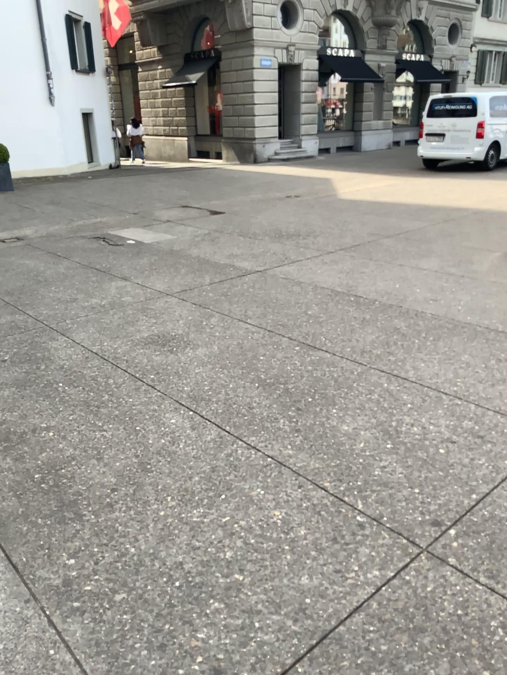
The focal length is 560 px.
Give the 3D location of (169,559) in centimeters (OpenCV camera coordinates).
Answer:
(-30, 81, 198)

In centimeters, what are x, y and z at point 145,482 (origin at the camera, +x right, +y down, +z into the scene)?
(-46, 65, 240)

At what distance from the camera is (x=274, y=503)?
2.24 m

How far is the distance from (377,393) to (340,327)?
102 cm

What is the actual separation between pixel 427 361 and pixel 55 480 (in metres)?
2.23

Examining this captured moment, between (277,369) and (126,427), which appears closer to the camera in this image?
(126,427)

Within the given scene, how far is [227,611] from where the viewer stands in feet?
5.78

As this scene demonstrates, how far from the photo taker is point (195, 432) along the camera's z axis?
2.77m

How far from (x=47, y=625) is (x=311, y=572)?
2.82ft

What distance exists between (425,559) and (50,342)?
116 inches

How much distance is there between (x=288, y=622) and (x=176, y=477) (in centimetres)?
87

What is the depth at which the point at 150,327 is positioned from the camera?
414 centimetres

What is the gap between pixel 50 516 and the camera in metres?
2.21

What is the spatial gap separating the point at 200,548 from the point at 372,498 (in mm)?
719

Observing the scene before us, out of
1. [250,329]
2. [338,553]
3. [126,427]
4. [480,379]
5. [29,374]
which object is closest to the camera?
[338,553]

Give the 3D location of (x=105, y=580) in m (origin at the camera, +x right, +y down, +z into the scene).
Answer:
(-0.50, 0.85, 1.90)

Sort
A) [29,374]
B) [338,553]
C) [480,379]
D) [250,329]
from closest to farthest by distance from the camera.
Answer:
[338,553], [480,379], [29,374], [250,329]

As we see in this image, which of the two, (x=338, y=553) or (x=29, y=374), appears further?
(x=29, y=374)

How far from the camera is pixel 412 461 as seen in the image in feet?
8.11

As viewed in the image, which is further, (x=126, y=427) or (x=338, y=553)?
(x=126, y=427)

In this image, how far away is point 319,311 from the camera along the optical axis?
4.36 meters

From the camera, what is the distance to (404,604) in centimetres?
176

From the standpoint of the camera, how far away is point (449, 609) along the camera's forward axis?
1.74 metres
